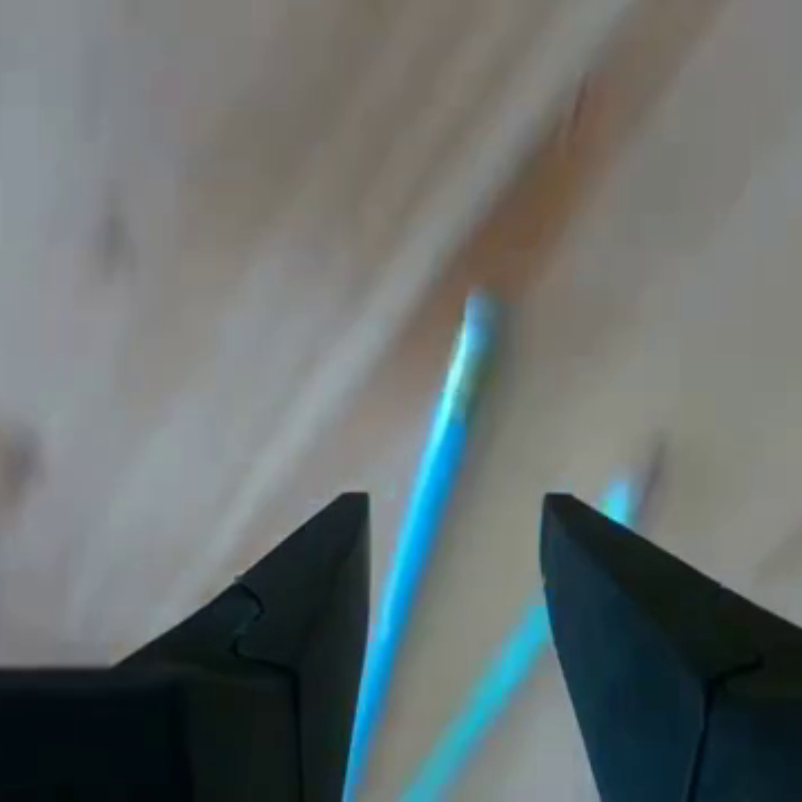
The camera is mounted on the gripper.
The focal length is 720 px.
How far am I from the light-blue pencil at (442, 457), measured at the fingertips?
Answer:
around 0.041 m
